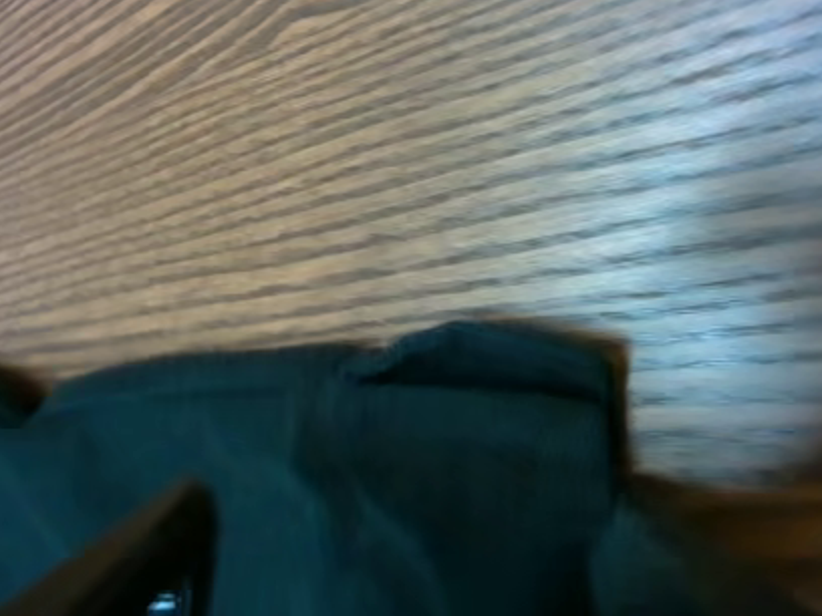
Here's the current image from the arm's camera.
Estimate the distance from the camera to the cloth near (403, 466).
1. 114 mm
2. 60 mm
1.
